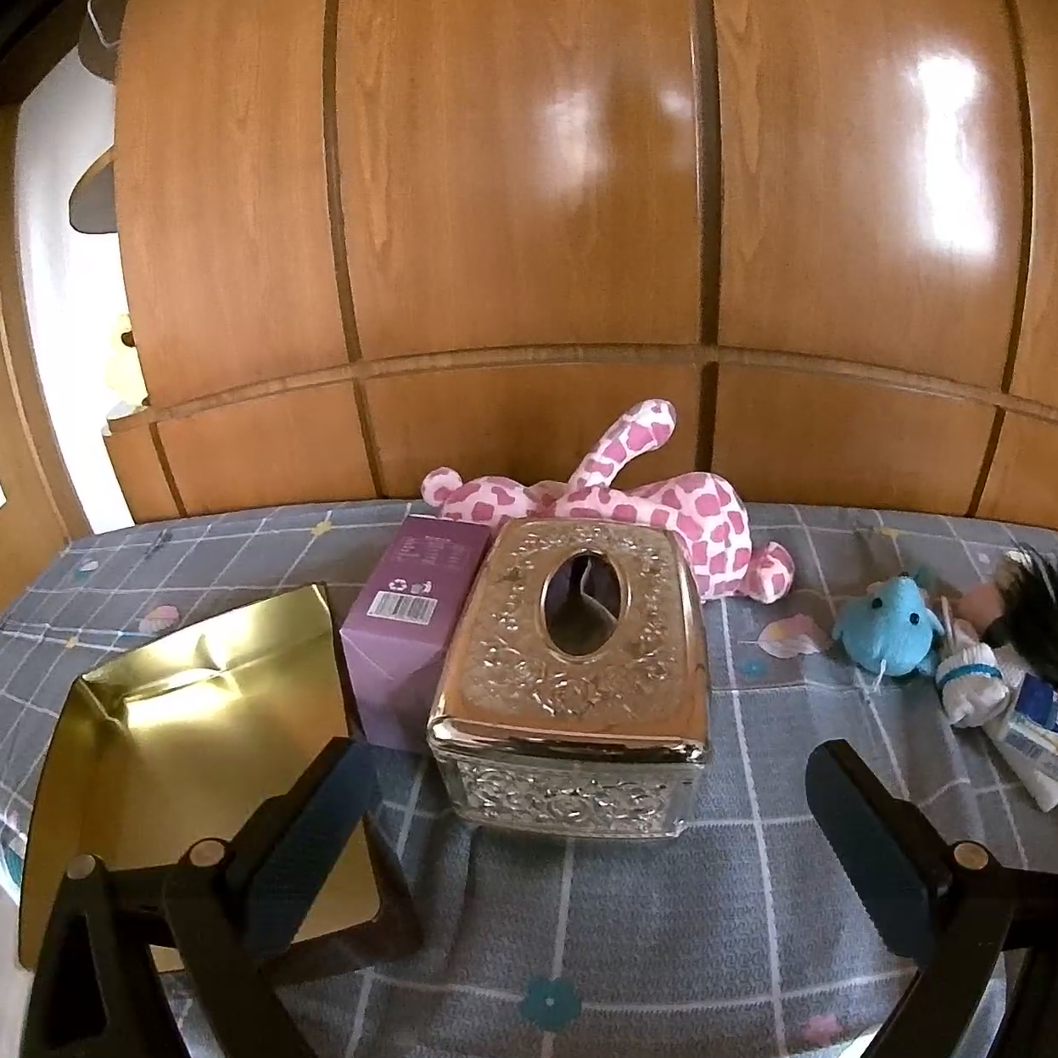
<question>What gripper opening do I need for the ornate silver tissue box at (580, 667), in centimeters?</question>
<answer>11.9 cm.</answer>
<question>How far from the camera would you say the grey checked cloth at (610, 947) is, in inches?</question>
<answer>8.4 in.</answer>
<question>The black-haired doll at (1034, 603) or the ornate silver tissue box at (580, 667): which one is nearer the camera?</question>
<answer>The ornate silver tissue box.</answer>
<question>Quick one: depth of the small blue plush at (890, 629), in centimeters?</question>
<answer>33.6 cm.</answer>
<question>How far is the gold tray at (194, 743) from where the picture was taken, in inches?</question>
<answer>12.1 in.</answer>
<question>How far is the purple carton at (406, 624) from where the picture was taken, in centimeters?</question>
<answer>26.0 cm.</answer>
